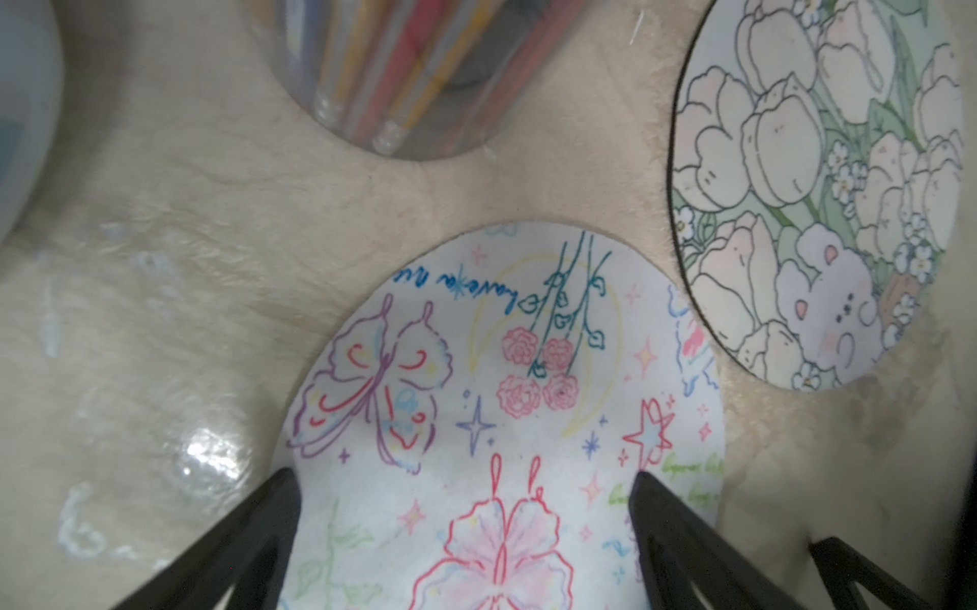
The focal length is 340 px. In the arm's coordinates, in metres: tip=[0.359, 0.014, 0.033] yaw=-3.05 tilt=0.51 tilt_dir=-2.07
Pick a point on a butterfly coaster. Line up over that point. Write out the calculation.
Butterfly coaster: at (503, 412)
Spot straight below the gripper: (461, 464)
Error right in the image ≈ 0.014 m
Error up in the image ≈ 0.015 m
Image right, in the arm's axes = (cos(yaw), sin(yaw)) = (cos(-3.05), sin(-3.05)) = (-0.996, -0.091)
Image up, in the arm's axes = (-sin(yaw), cos(yaw)) = (0.091, -0.996)
Move = error right × image right + error up × image up = 0.014 × (-0.996, -0.091) + 0.015 × (0.091, -0.996) = (-0.013, -0.016) m
New position = tip + move = (0.359, 0.014) + (-0.013, -0.016) = (0.346, -0.002) m
Length of the move = √((-0.013)² + (-0.016)²) = 0.021 m
Lined up to begin with (within 0.02 m)? 0.021 ≥ 0.02, so no
